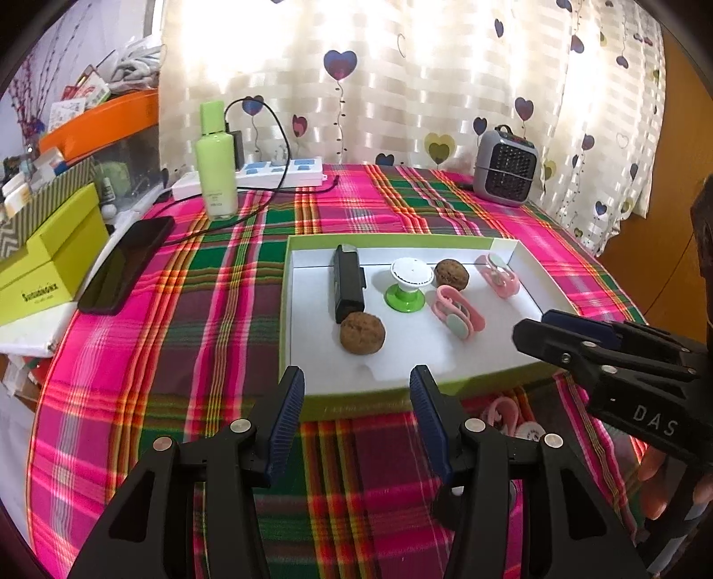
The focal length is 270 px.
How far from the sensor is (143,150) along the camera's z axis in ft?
1.110

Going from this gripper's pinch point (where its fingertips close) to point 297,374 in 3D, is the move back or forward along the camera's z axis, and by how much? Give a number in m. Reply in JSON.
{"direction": "back", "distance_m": 0.023}

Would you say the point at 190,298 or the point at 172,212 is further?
the point at 172,212

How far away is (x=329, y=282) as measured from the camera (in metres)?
0.235

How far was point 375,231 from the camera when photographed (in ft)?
0.997

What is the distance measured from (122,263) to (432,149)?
0.612m

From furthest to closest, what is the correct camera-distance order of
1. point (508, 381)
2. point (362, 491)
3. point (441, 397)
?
point (508, 381)
point (362, 491)
point (441, 397)

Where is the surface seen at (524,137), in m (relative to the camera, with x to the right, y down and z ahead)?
(0.429, -0.422, 0.511)

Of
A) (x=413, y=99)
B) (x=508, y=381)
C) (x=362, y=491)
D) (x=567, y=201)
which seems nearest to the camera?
(x=362, y=491)

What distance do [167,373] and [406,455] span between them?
169 mm

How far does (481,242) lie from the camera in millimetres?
254

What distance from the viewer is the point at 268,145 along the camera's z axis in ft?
1.590

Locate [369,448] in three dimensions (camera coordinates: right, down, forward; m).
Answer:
(0.007, 0.083, 0.141)

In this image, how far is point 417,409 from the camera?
0.327 feet

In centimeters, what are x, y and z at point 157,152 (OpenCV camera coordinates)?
(-39.4, -29.7, 37.4)

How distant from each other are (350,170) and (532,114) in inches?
19.23

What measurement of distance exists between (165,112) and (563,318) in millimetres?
639

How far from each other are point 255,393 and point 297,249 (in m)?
0.127

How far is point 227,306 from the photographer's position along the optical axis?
0.209 metres

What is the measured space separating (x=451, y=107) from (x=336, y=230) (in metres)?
0.437

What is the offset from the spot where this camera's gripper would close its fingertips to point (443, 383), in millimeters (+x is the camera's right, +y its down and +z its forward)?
(46, 8, 6)

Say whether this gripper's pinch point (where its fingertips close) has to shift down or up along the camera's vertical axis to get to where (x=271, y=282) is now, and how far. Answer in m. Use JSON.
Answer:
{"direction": "up", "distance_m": 0.053}

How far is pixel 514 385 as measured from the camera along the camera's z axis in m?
0.166

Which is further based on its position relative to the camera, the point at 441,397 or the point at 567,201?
the point at 567,201

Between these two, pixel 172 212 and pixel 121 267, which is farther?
pixel 172 212

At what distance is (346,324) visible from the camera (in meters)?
0.178

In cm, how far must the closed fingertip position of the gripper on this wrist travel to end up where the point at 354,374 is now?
4.5
